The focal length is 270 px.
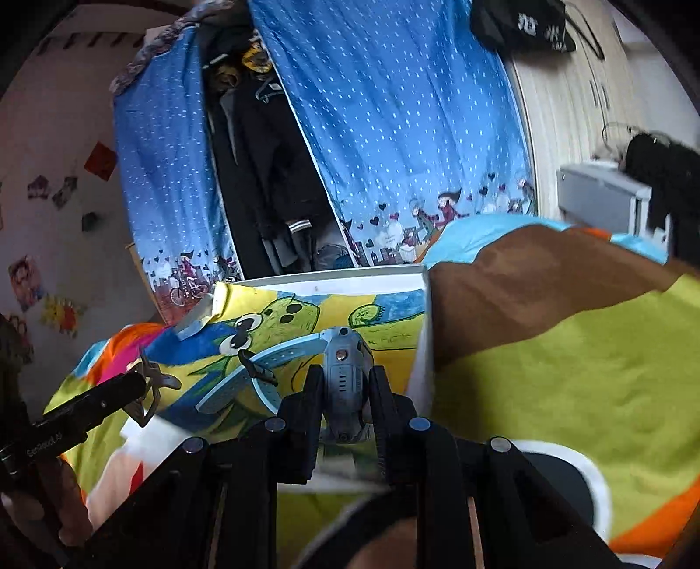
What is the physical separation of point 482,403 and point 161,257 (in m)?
1.34

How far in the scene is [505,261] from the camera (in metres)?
0.28

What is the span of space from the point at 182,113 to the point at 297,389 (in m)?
1.04

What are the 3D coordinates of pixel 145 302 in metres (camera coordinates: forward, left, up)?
(1.950, 1.817, 0.019)

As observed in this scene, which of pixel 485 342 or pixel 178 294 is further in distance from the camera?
pixel 178 294

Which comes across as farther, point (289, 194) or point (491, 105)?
point (289, 194)

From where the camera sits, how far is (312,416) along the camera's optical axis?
0.275ft

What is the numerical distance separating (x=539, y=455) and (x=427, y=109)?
0.81 m

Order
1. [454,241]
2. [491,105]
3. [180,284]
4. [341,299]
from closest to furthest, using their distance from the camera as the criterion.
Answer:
[341,299], [454,241], [491,105], [180,284]

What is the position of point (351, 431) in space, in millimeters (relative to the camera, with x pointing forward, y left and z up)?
(103, -2, -53)

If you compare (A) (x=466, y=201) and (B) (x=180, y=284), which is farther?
(B) (x=180, y=284)

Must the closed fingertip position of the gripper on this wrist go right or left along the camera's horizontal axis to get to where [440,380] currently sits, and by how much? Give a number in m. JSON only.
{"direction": "right", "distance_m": 0.080}

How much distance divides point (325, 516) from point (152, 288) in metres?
1.34

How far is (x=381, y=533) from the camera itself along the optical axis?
5.31 inches

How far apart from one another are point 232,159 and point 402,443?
3.210 feet

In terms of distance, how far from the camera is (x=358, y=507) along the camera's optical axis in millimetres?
154

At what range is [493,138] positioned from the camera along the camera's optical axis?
55.0 cm

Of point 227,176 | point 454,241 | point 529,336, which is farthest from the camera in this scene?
point 227,176

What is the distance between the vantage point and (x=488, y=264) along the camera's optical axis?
0.982 feet

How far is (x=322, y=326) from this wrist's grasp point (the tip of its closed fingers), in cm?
19.1

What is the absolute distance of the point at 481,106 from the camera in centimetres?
51.1

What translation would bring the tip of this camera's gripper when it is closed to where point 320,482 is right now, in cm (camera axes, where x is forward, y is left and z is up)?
(4.2, 2.0, -9.9)

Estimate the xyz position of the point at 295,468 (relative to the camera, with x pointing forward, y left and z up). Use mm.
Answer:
(67, 15, -48)

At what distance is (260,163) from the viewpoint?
0.77 meters

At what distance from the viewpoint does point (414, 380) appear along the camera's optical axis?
22.1 cm

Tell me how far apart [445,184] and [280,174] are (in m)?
0.54

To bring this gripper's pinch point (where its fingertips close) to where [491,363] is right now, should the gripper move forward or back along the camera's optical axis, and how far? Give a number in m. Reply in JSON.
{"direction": "forward", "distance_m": 0.070}
